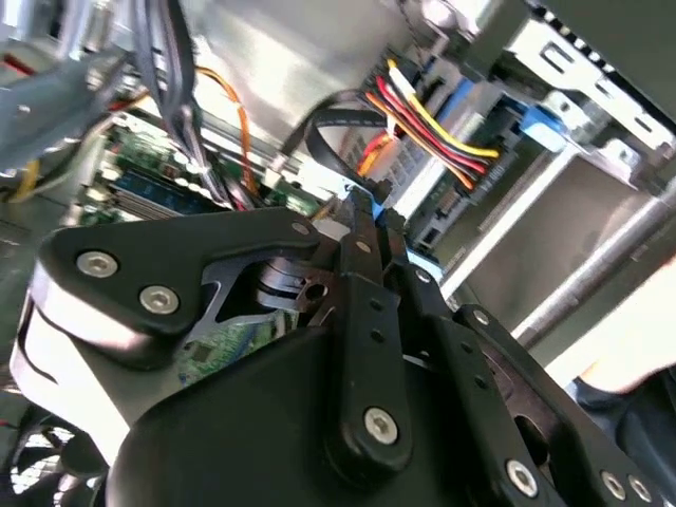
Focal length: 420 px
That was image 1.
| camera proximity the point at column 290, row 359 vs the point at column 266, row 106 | point at column 290, row 359 |
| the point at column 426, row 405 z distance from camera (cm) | 8.1 |
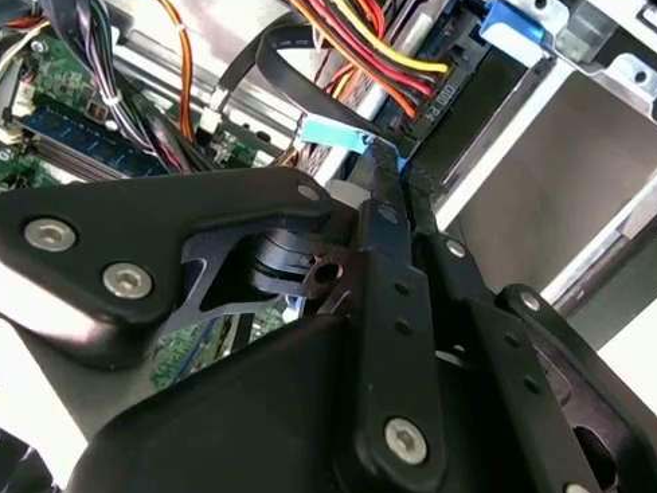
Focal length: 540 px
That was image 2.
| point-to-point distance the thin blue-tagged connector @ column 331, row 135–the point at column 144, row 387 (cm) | 10.7 |
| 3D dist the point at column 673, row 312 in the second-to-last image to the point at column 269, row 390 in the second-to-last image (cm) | 50.9 |
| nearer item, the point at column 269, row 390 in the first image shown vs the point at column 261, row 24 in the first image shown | point at column 269, row 390 in the first image shown |
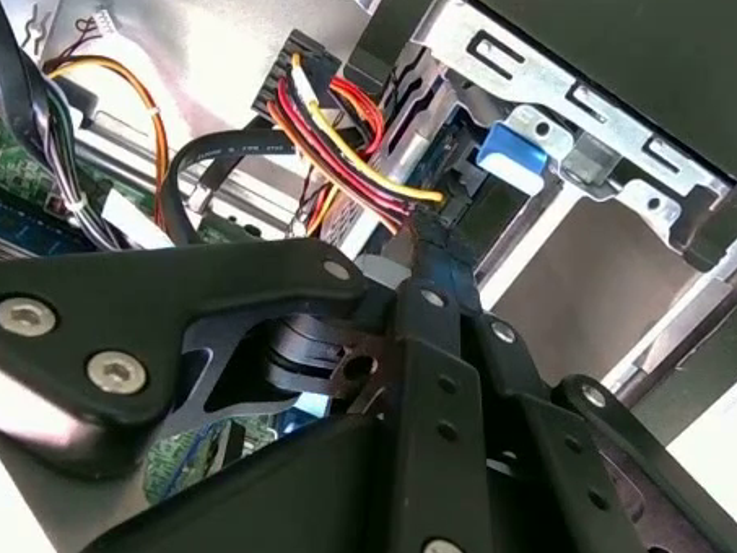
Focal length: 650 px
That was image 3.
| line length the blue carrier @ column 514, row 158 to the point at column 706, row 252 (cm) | 5.2 |
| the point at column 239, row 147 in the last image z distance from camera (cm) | 19.5 |
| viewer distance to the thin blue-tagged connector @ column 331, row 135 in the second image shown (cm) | 16.2 |
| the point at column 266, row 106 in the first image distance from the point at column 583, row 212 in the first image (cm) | 21.1 |
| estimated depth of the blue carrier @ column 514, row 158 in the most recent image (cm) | 15.3 |
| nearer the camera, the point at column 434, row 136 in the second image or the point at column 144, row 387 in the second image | point at column 144, row 387 in the second image |
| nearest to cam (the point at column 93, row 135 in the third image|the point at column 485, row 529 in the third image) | point at column 485, row 529 in the third image |
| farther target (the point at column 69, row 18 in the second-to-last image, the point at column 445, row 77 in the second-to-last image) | point at column 69, row 18 in the second-to-last image |
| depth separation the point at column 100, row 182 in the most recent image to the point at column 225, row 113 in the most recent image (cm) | 5.6 |
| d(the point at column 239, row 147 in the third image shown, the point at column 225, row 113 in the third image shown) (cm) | 12.3 |
